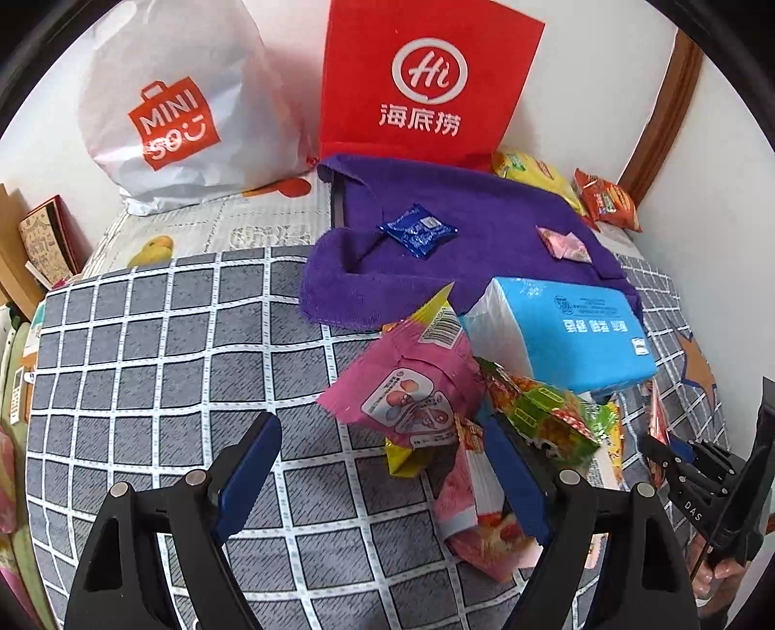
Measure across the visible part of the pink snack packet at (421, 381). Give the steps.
Real size ≈ 4.9 cm
Edge pixels: (380, 338), (454, 414)
Apparent size = √((454 − 380)² + (414 − 338)²) = 106 px
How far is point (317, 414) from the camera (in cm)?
17.4
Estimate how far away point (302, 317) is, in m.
0.209
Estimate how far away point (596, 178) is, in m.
0.434
